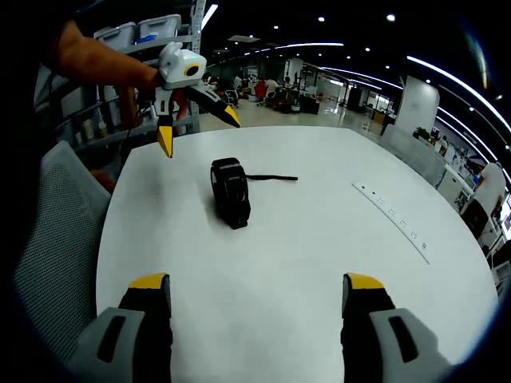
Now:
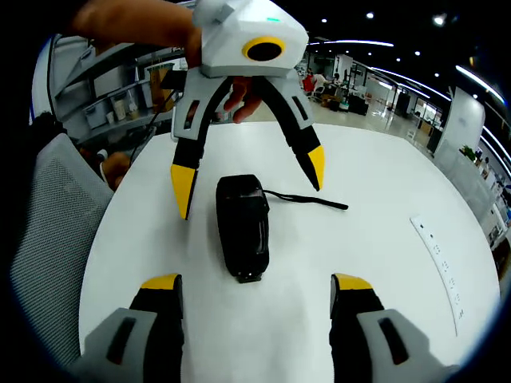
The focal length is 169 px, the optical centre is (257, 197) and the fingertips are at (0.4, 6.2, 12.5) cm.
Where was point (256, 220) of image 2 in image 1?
[240, 177]
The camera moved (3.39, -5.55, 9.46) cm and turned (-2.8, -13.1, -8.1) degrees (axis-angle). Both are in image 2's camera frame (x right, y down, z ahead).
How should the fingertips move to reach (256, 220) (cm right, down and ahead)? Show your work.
Match in image 1: (240, 177)
Lens distortion: small
Corrected for the turn = (240, 177) rotated by (2.8, 13.1, 8.1) degrees = (282, 169)
Parallax in y = 169 - 220 = -51 px
Pixels from centre = 169 - 197 = -28 px
Depth = (focal length * move down - pixels from centre * move ahead) / parallax = (169 * (-5.55) - (-28) * 9.46) / (-51) = (-937.95 - (-264.88)) / (-51) = -673.07 / (-51) = 13.2 cm
Right of the camera = (x - centre x) * depth / focal length = (256 - 257) * 13.2 / 169 = -0.1 cm
Down from the camera = (y - centre y) * depth / focal length = (220 - 197) * 13.2 / 169 = 1.8 cm
Offset = (right, down, depth) - fingertips = (-0.1, 1.8, 13.2) - (0.4, 6.2, 12.5) = (-0.5, -4.4, 0.7) cm
Would the fingertips close on that exact spot? no
